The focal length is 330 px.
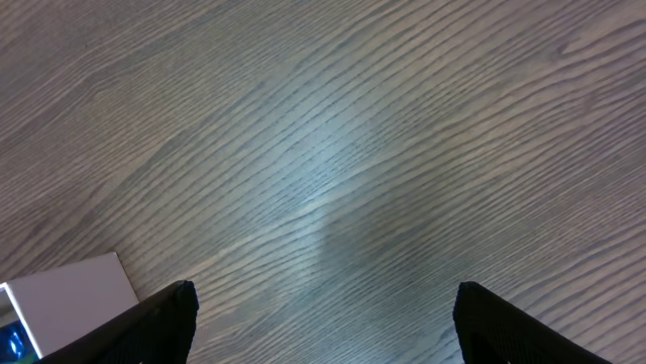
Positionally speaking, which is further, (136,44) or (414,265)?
(136,44)

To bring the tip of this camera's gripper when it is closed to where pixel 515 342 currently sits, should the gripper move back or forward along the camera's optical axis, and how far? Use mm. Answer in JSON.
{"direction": "back", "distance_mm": 30}

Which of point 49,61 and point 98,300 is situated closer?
point 98,300

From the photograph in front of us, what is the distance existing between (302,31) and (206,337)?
1.008ft

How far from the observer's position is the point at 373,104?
12.01 inches

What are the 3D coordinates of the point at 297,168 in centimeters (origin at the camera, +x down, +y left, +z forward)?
(-1.2, 2.1, 31.0)

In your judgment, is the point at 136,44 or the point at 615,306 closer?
the point at 615,306

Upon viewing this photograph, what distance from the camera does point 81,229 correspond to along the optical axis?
32.7cm

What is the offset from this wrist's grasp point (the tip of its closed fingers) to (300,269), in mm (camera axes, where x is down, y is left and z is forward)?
(48, 18, 213)

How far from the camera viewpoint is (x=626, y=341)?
0.28 meters

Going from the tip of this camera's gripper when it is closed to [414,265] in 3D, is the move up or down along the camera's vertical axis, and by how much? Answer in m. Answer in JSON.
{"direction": "down", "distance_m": 0.043}

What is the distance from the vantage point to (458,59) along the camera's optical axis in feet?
0.98

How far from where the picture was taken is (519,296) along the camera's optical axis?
0.952 feet

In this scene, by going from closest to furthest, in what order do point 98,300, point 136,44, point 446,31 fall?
point 98,300 → point 446,31 → point 136,44

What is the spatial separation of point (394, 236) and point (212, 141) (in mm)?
195

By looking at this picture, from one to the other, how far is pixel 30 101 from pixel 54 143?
5.1cm

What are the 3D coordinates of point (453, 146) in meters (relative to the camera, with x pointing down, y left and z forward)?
(-0.031, -0.122, 0.298)

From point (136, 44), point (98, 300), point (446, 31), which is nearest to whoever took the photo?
point (98, 300)

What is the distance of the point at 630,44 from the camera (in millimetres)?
287

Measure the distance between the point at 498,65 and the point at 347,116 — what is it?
0.473 feet

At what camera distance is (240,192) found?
314mm

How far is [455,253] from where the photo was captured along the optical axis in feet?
0.97

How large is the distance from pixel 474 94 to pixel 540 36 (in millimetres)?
78

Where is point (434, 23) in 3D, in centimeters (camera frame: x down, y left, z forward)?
(-14.5, -10.6, 30.2)

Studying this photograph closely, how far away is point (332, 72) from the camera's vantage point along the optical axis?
309mm

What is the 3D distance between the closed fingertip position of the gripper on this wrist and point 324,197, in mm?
213

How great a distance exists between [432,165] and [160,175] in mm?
261
